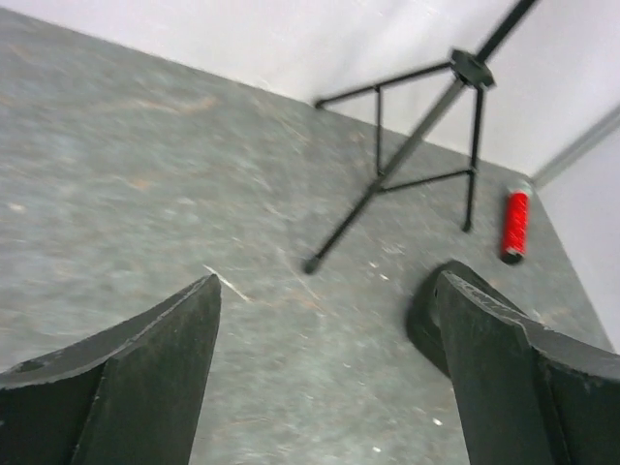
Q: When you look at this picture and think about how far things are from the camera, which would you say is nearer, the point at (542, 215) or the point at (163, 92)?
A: the point at (163, 92)
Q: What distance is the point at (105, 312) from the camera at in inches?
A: ~16.9 in
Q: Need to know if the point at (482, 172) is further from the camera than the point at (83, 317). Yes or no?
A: yes
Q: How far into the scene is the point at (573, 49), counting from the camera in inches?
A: ~28.5 in
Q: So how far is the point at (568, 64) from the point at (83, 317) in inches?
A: ~34.2 in
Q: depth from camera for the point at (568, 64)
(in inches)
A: ~29.5 in
